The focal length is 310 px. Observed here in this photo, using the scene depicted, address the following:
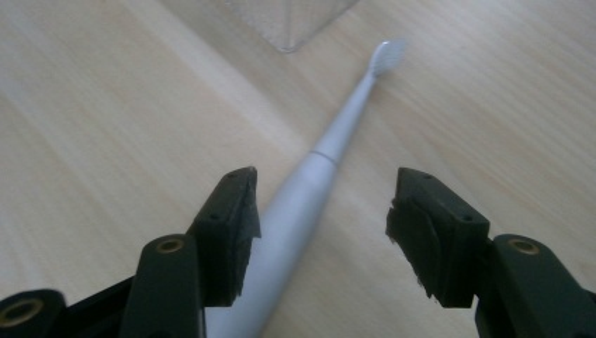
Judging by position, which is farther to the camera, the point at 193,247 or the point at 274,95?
the point at 274,95

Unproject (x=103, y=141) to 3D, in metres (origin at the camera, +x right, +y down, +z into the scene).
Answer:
(-0.101, -0.014, 0.158)

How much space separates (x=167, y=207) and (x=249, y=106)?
68 millimetres

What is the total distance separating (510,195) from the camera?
162mm

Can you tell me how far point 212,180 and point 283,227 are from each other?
0.143 ft

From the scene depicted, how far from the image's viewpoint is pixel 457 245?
7.0 centimetres

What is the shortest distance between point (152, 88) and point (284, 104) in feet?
0.243

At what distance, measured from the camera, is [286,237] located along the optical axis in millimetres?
142

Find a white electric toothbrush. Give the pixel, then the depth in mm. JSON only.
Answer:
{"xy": [331, 141], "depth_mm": 165}

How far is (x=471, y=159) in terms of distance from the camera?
167 mm

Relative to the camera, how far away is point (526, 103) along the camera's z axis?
180mm

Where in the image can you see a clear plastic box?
(288, 21)

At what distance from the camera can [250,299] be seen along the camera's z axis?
5.05 inches

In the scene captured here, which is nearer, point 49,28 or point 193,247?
point 193,247

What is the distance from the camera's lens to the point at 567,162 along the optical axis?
0.555ft

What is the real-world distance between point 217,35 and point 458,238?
17.0cm

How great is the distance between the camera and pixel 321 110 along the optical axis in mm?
171

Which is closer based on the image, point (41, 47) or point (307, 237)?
point (307, 237)

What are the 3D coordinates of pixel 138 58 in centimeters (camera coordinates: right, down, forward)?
(-9.1, -6.3, 17.5)
